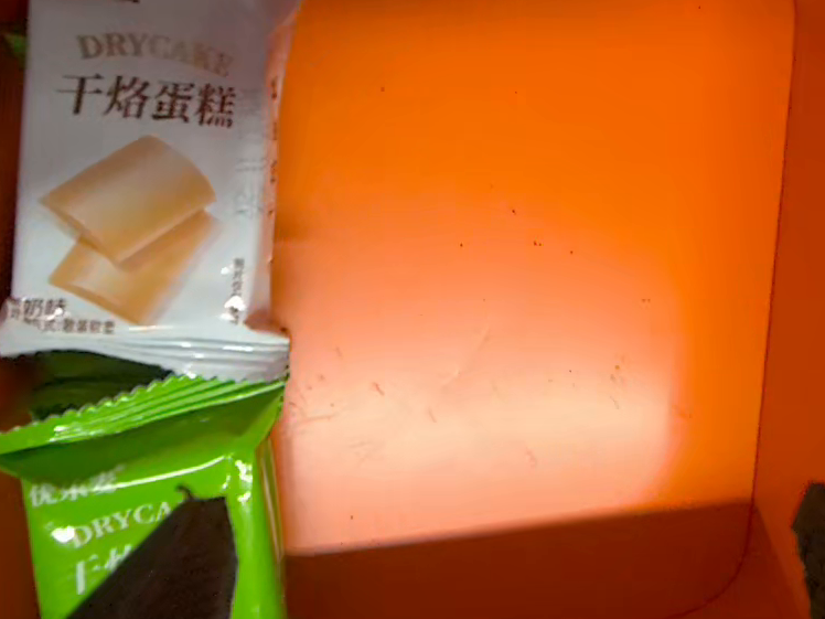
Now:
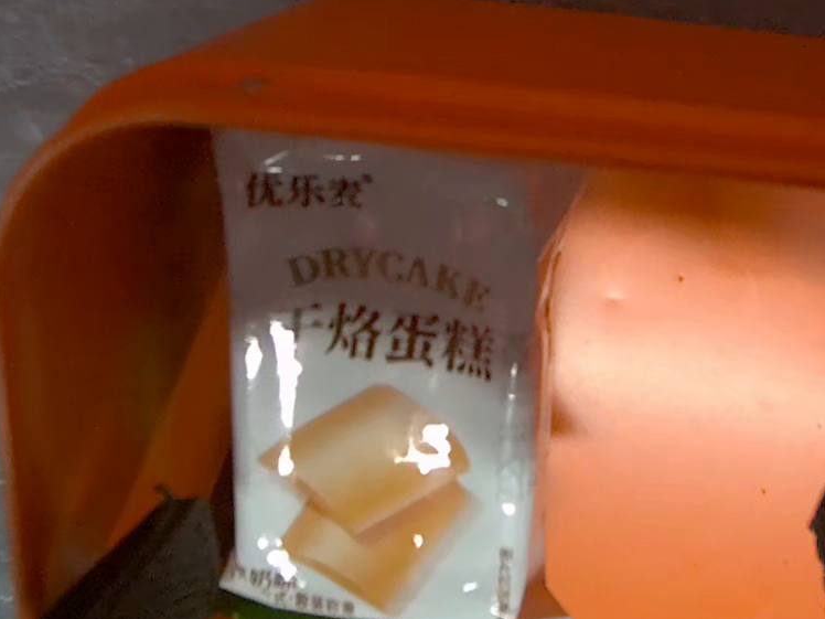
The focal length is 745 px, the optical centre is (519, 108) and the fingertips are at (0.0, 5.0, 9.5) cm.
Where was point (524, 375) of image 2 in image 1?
[257, 121]
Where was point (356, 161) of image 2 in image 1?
out of view
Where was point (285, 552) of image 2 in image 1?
[56, 284]
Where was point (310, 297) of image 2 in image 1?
[93, 69]
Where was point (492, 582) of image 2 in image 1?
[228, 288]
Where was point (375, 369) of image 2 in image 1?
[142, 125]
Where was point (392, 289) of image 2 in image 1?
[159, 64]
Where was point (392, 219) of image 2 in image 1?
[161, 11]
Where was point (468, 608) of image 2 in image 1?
[210, 318]
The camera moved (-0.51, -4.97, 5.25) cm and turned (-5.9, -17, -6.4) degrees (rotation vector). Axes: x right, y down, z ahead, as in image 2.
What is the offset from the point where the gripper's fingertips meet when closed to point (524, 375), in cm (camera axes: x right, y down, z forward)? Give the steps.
Same point in image 1: (257, 121)
Lens distortion: small
Corrected for the turn = (257, 121) rotated by (5.9, 17, 6.4) degrees = (492, 29)
Parallax in y = 29 - 375 = -346 px
Pixels from centre = 29 - 108 = -79 px
Depth = (focal length * move down - pixels from centre * move ahead) / parallax = (745 * (-4.97) - (-79) * 5.25) / (-346) = (-3702.65 - (-414.75)) / (-346) = -3287.9 / (-346) = 9.5 cm
Right of the camera: about 0.1 cm
Down from the camera: about 3.2 cm
From the fingertips = (right, down, depth) - fingertips = (0.1, 3.2, 9.5) - (0.0, 5.0, 9.5) = (0.1, -1.8, 0.0) cm
If I closed now, would that point be between the fingertips? maybe
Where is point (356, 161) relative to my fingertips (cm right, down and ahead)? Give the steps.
Same point in image 1: out of view, so can't triangulate
Depth: about 9.3 cm
Right of the camera = (x - centre x) * depth / focal length = (356 - 519) * 9.3 / 745 = -2.0 cm
Down from the camera = (y - centre y) * depth / focal length = (161 - 108) * 9.3 / 745 = 0.7 cm
From the fingertips = (right, down, depth) - fingertips = (-2.0, 0.7, 9.3) - (0.0, 5.0, 9.5) = (-2.0, -4.3, -0.2) cm
If I closed now, would that point be between the fingertips? no
